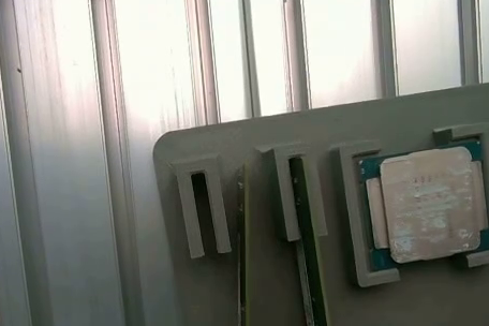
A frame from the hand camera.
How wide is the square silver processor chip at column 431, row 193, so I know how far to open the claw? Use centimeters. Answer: 4.7 centimeters.
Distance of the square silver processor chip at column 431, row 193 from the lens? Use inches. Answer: 6.6 inches.
